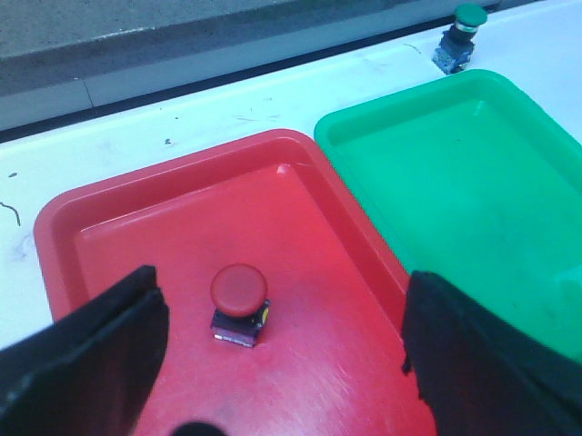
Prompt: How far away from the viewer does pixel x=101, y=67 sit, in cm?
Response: 43 cm

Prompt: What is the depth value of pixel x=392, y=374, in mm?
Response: 347 mm

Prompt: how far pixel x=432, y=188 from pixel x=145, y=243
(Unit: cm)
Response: 29 cm

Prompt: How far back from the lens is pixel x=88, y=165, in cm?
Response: 44 cm

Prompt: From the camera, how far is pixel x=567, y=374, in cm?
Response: 7 cm

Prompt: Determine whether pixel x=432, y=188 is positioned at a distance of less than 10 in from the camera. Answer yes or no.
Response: no

